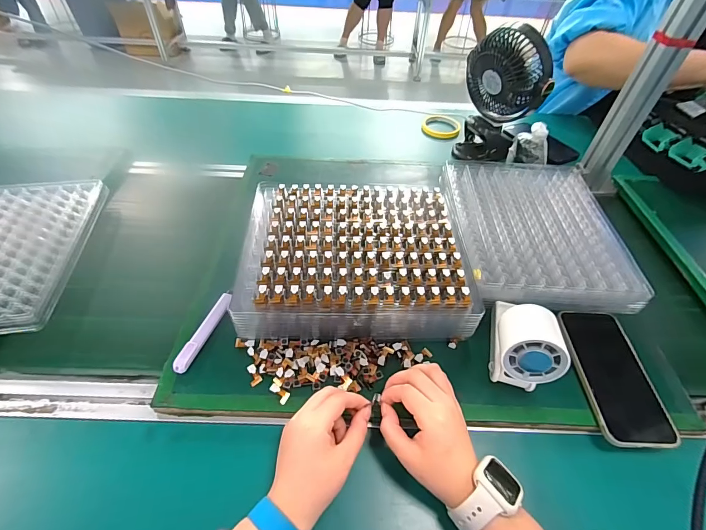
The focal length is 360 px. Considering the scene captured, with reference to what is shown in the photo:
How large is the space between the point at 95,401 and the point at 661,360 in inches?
26.74

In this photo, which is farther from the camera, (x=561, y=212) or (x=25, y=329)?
(x=561, y=212)

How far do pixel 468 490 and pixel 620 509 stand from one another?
0.606 feet

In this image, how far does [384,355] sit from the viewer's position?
42.3 centimetres

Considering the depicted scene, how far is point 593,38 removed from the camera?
30.81 inches

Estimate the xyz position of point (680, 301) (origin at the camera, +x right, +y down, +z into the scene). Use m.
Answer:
(0.497, 0.055, 0.545)

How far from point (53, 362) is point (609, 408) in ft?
2.150

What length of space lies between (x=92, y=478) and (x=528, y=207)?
1.248 meters

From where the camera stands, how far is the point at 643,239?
2.054 ft

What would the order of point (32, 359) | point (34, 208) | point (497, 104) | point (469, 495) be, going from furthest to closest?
point (497, 104) → point (34, 208) → point (32, 359) → point (469, 495)

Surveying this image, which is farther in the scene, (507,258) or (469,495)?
(507,258)

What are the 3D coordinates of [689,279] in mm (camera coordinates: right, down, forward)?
(517, 23, 552)

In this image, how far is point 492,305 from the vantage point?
0.472 metres

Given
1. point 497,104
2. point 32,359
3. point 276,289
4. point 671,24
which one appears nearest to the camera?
point 276,289

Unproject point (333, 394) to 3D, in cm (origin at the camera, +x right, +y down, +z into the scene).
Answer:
(-1.9, 12.5, 34.8)

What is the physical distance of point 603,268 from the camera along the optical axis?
19.61 inches

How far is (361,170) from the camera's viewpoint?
2.330 ft

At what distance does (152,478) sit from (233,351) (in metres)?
0.961

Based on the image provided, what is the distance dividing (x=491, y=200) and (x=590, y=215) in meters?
0.159

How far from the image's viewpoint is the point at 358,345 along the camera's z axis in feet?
1.408

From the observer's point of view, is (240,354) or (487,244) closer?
(240,354)

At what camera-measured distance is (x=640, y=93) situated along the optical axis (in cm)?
57.0

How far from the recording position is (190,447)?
1101 mm
